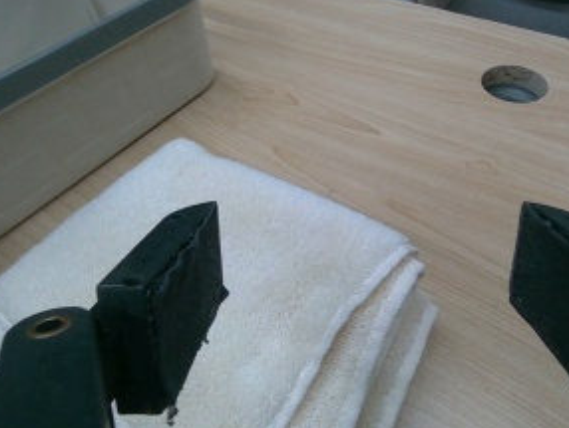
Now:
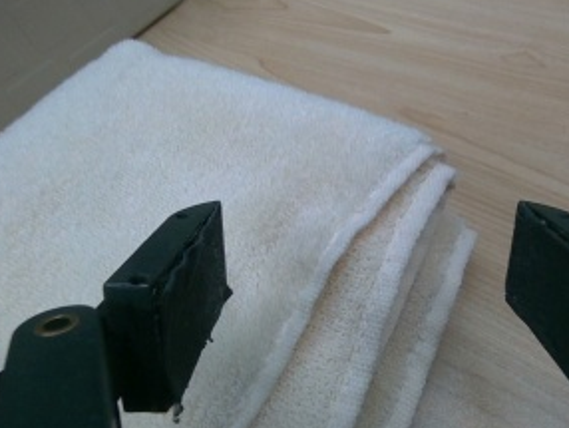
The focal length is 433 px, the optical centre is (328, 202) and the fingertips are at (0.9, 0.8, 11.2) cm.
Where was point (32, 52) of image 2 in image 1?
[91, 131]
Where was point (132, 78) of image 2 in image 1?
[189, 175]
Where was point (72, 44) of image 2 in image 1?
[121, 124]
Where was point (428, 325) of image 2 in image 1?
[400, 376]
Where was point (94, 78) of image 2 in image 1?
[159, 172]
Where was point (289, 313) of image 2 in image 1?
[306, 363]
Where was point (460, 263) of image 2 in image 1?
[425, 330]
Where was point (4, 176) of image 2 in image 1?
[94, 246]
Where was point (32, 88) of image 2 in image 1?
[86, 159]
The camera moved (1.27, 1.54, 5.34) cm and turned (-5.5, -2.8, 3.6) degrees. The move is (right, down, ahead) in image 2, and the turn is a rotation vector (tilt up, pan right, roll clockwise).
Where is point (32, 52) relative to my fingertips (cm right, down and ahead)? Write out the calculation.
Match in image 1: (91, 131)
Lens distortion: small
Without the rotation = (91, 131) rotated by (5.5, 2.8, -3.6) degrees = (108, 104)
Parallax in x = 108 − 32 = 76 px
Pixels from centre = 108 − 328 = -220 px
Depth = (focal length × move right − pixels from centre × move ahead) ÷ parallax = (433 × 1.27 − (-220) × 5.34) ÷ 76 = (549.91 − (-1174.8)) ÷ 76 = 1724.71 ÷ 76 = 22.7 cm
Right of the camera ≈ -15.7 cm
Down from the camera ≈ -7.9 cm
From the fingertips = (right, down, depth) − fingertips = (-15.7, -7.9, 22.7) − (0.9, 0.8, 11.2) = (-16.6, -8.7, 11.5) cm
Between the fingers? no
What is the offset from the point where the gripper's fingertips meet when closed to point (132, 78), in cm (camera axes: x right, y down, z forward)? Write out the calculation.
Match in image 1: (189, 175)
Lens distortion: small
Without the rotation = (189, 175) rotated by (5.5, 2.8, -3.6) degrees = (208, 142)
Parallax in x = 208 − 132 = 76 px
Pixels from centre = 208 − 328 = -120 px
Depth = (focal length × move right − pixels from centre × move ahead) ÷ parallax = (433 × 1.27 − (-120) × 5.34) ÷ 76 = (549.91 − (-640.8)) ÷ 76 = 1190.71 ÷ 76 = 15.7 cm
Right of the camera = (x − centre x) × depth ÷ focal length = (132 − 328) × 15.7 ÷ 433 = -7.1 cm
Down from the camera = (y − centre y) × depth ÷ focal length = (78 − 202) × 15.7 ÷ 433 = -4.5 cm
From the fingertips = (right, down, depth) − fingertips = (-7.1, -4.5, 15.7) − (0.9, 0.8, 11.2) = (-8.0, -5.3, 4.5) cm
Between the fingers? no
